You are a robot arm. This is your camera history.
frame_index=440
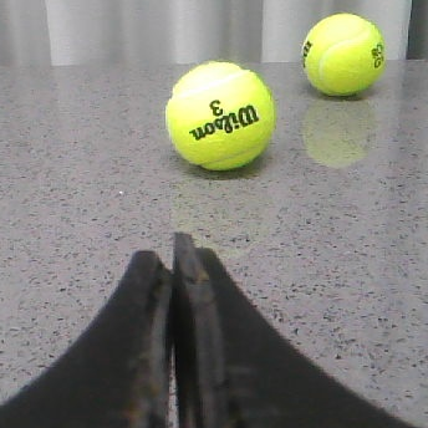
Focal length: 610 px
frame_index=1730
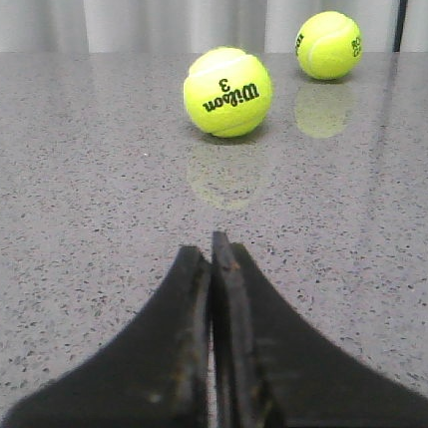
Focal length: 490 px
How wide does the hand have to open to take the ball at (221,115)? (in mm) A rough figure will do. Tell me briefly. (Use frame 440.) Best guess: 70 mm.
